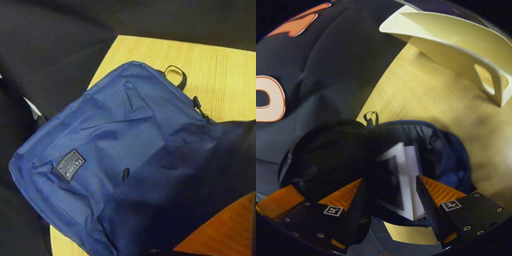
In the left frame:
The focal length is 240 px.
lens-to-blue schoolbag at (114,160) distance: 0.354 m
camera depth of the wooden table at (245,80): 0.482 m
range to point (135,124): 0.365 m
